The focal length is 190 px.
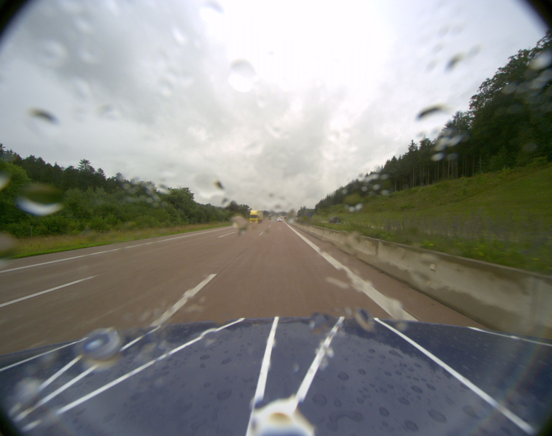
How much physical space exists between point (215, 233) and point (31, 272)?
15.7 m

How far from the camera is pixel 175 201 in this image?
58.4 meters

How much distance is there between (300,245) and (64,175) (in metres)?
103

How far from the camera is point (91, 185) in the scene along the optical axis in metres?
77.6

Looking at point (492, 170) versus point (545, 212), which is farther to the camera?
point (492, 170)

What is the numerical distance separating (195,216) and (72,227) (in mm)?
34375

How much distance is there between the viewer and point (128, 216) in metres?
36.6

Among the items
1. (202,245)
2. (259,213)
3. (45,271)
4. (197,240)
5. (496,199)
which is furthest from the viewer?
(259,213)

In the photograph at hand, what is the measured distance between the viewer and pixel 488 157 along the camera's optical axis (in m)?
51.0

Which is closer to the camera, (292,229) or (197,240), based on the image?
(197,240)

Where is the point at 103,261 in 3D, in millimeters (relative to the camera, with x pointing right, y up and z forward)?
(-7488, -1795, 8380)

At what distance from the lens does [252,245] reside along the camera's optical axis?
39.3ft

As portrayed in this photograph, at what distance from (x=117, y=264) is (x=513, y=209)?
4149cm

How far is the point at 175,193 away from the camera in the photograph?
60.6 meters

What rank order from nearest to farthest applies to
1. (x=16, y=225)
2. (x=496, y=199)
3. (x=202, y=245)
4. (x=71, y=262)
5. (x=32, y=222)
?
(x=71, y=262) → (x=202, y=245) → (x=16, y=225) → (x=32, y=222) → (x=496, y=199)

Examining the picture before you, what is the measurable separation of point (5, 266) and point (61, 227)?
20275mm

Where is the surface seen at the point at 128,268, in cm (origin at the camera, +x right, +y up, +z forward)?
(-534, -175, 695)

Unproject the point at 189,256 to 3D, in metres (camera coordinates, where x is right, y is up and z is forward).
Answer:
(-4.08, -1.69, 9.04)

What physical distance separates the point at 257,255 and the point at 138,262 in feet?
16.2

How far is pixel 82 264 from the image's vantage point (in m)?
8.00

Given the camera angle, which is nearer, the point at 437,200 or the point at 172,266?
the point at 172,266

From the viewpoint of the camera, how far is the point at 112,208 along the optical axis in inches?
1337

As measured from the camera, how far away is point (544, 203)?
76.3 feet
